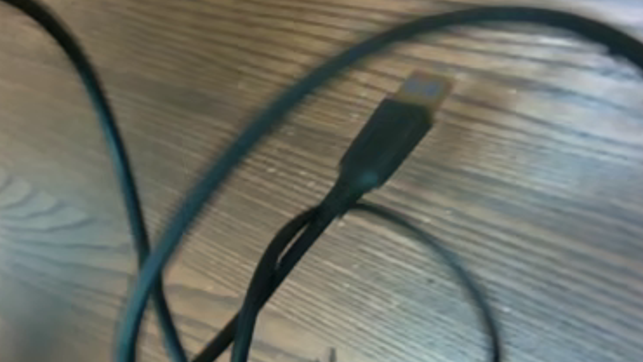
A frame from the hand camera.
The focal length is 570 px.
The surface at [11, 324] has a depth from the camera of 40.0 cm.
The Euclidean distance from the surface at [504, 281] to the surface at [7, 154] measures 33.2 cm.
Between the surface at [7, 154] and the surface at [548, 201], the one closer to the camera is the surface at [548, 201].
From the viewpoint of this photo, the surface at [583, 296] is 19.8 cm away.
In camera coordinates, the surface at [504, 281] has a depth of 21.1 cm.
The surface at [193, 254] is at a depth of 28.8 cm.
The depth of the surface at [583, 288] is 19.8 cm.
